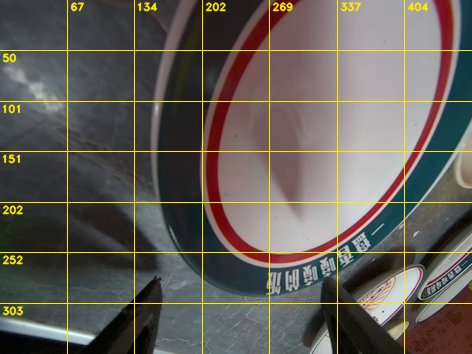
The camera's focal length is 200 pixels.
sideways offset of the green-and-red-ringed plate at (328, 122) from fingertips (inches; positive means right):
1.6
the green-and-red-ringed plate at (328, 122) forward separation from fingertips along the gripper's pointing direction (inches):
1.2
